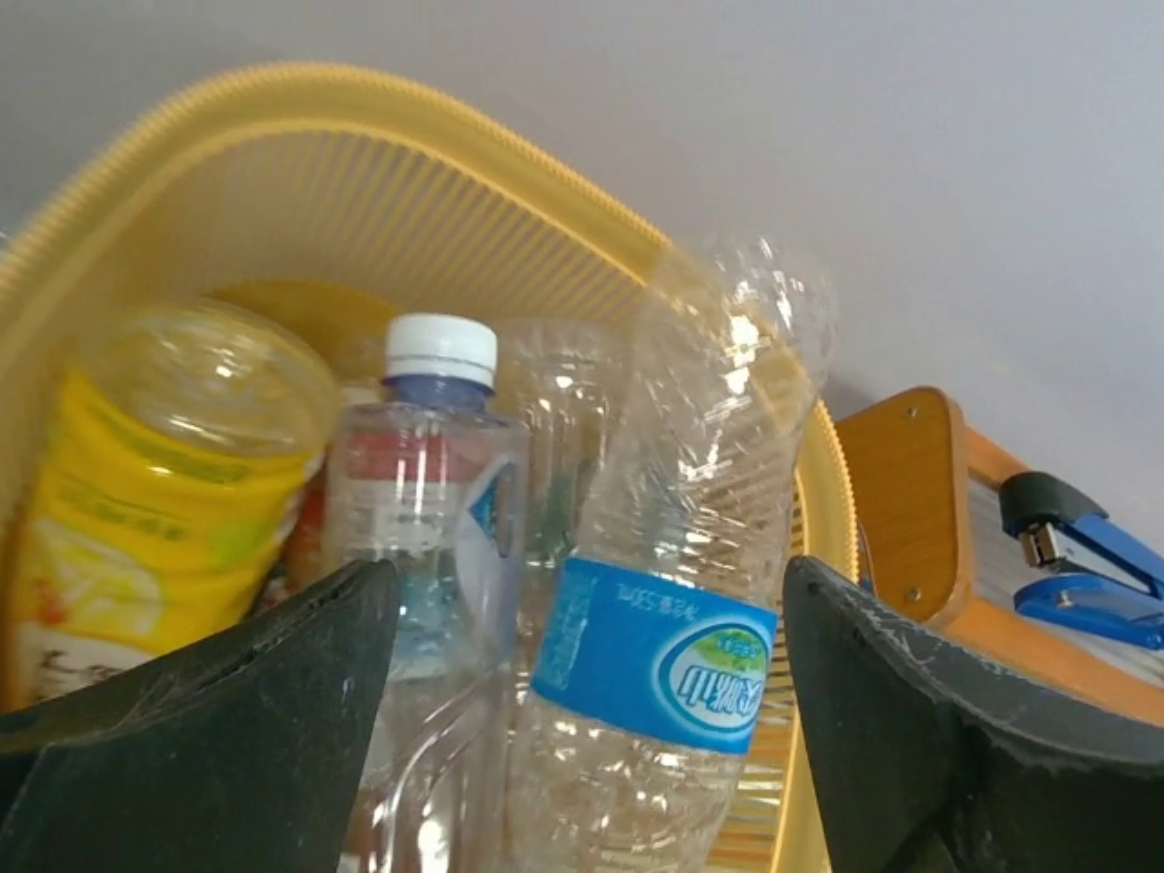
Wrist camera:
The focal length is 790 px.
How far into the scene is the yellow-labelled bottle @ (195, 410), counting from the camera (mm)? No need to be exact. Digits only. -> 202
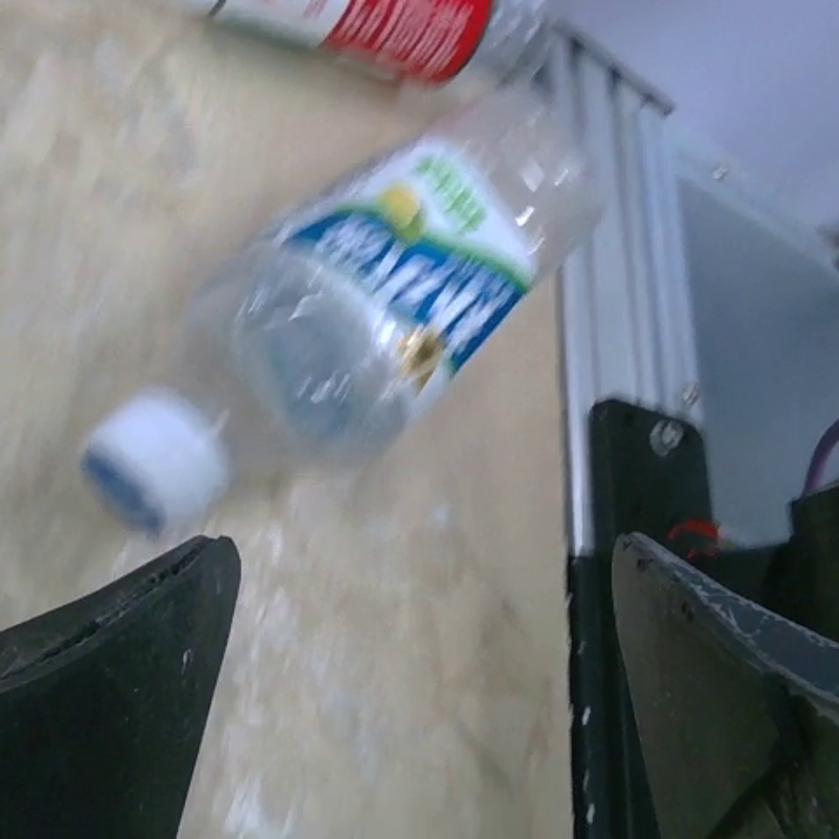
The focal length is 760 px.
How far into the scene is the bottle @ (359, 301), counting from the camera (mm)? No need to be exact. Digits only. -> 184
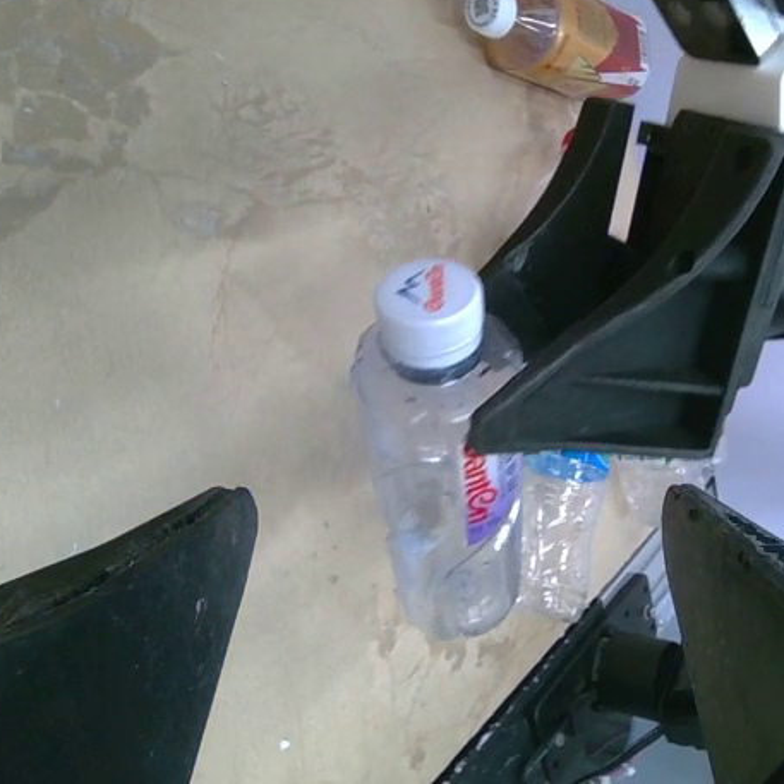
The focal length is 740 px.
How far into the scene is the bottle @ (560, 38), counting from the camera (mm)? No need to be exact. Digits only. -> 499
